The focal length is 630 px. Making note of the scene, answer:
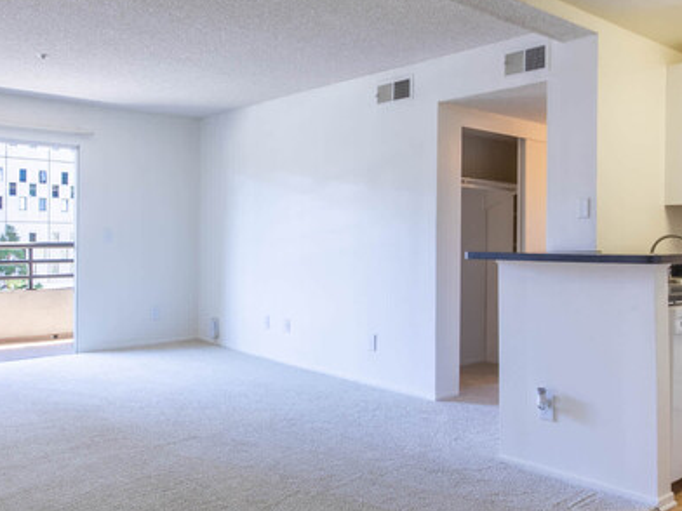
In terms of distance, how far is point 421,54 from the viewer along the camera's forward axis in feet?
14.5

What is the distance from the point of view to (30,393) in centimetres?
459

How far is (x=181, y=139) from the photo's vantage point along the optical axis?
22.8 feet

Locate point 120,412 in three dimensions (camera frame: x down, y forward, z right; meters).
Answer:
(1.02, 4.07, -1.43)

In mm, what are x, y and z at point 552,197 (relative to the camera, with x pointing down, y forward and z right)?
(-348, 3766, 1258)

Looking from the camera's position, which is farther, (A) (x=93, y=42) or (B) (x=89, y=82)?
(B) (x=89, y=82)

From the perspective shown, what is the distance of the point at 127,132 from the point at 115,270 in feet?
4.73

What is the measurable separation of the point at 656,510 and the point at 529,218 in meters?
3.14

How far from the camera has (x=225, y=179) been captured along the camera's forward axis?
6663mm

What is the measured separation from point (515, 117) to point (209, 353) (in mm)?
3598

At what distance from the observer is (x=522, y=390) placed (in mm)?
3080

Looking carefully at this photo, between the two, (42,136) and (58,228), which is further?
(58,228)

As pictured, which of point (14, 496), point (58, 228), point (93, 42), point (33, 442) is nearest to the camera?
point (14, 496)

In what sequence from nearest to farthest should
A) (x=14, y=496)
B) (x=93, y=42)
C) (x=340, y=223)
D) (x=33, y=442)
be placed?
(x=14, y=496)
(x=33, y=442)
(x=93, y=42)
(x=340, y=223)

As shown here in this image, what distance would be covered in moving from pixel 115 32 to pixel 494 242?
3.68 meters

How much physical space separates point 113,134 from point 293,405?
374cm

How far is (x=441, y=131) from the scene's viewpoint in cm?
450

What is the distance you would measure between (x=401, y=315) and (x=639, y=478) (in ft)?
7.44

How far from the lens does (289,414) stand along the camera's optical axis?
406 cm

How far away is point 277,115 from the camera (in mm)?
5939

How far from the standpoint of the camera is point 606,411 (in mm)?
2769

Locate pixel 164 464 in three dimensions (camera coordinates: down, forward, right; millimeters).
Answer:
(1038, 3122, -876)

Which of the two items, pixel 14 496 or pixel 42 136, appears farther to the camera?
pixel 42 136
